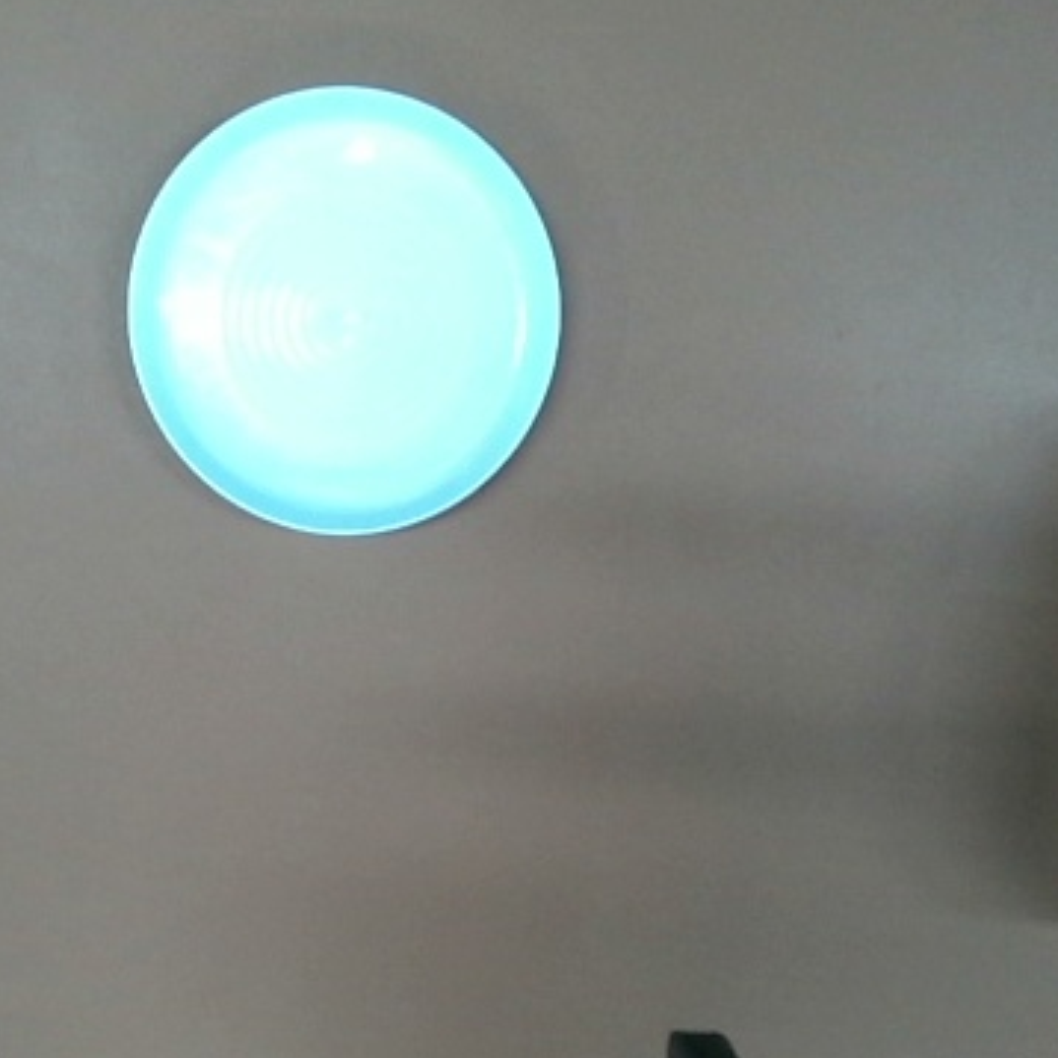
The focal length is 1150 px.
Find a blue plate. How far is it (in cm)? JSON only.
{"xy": [347, 282], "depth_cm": 49.6}
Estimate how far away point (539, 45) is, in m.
0.48
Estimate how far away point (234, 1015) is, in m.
0.58
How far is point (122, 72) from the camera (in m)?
0.48
